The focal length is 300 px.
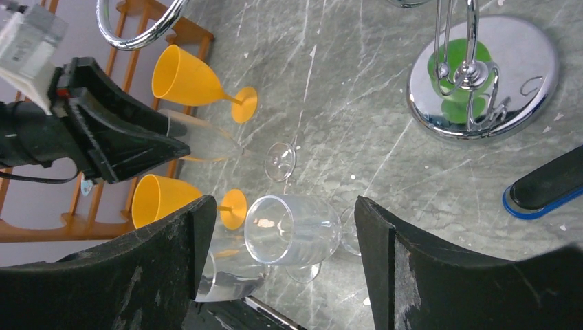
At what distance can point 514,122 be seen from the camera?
11.49 inches

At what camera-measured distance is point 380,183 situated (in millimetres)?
386

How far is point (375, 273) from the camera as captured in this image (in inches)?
4.32

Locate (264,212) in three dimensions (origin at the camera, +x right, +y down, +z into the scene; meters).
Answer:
(-0.029, 0.044, 0.269)

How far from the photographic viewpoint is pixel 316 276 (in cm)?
42.1

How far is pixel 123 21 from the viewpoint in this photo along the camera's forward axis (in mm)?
659

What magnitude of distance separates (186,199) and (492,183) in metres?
0.39

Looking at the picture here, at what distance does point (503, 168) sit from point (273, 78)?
390 millimetres

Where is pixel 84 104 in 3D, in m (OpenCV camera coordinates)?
(-0.174, -0.049, 0.242)

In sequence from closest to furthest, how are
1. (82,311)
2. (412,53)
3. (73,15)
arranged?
(82,311) < (412,53) < (73,15)

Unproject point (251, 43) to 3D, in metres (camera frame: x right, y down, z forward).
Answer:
(-0.092, -0.245, 0.608)

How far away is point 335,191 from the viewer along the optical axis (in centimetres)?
42.5

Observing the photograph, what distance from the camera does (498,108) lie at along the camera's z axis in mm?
300

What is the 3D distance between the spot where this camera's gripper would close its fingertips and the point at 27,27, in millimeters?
221

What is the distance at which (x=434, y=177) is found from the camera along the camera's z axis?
34.7 cm

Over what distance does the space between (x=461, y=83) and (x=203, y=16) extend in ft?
2.18

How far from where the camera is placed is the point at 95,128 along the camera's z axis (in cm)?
26.4

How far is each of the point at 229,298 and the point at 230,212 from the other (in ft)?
0.81

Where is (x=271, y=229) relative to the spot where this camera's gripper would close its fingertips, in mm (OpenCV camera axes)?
(-17, 40, 119)

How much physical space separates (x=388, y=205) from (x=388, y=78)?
6.76 inches

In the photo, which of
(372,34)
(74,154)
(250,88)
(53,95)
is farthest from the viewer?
(250,88)

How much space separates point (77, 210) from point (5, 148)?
475 mm

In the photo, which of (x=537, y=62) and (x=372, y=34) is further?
(x=372, y=34)

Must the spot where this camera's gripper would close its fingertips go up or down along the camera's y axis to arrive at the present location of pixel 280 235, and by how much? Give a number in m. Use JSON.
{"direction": "down", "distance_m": 0.045}

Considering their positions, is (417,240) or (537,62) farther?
(537,62)

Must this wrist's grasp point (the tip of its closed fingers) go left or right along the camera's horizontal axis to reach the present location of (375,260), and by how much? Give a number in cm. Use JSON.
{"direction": "right", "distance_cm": 3.4}

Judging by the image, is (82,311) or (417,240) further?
(417,240)
